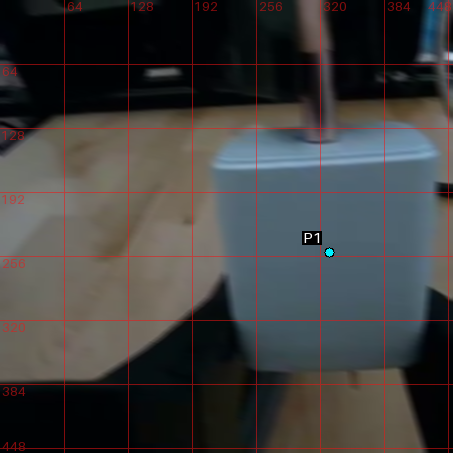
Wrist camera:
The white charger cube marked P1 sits thirty-nine millimetres from the gripper's fingertips.
